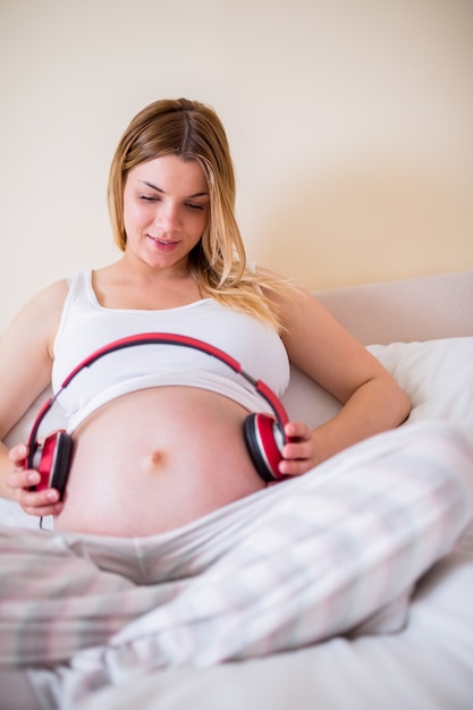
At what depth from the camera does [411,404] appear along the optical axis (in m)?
1.05

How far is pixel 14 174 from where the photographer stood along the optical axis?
1.35m

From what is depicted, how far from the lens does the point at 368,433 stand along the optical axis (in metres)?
0.93

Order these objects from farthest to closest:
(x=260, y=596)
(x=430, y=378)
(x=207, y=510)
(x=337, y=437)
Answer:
(x=430, y=378)
(x=337, y=437)
(x=207, y=510)
(x=260, y=596)

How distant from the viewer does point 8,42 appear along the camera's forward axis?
132 cm

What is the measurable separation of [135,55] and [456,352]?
108cm

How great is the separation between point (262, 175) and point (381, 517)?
110 centimetres

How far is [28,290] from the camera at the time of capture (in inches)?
54.4

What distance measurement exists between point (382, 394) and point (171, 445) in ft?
1.40

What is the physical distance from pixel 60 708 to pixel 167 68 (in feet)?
4.50

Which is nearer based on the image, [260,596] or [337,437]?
[260,596]

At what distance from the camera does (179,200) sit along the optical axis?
0.96 m

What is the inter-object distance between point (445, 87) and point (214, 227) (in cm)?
83

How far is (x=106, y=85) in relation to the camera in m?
1.35

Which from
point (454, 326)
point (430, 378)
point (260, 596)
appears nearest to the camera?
point (260, 596)

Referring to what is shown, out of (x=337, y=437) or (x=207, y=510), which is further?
(x=337, y=437)

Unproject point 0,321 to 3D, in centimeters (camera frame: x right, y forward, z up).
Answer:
(-63, 139, 9)

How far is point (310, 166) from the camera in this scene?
4.61ft

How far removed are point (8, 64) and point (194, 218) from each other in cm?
76

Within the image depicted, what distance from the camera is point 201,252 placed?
113 centimetres

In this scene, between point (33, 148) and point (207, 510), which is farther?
point (33, 148)

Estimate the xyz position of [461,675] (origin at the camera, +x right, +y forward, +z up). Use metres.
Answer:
(0.20, 0.46, -0.28)

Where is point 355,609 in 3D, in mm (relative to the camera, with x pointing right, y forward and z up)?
(116, 508, -247)
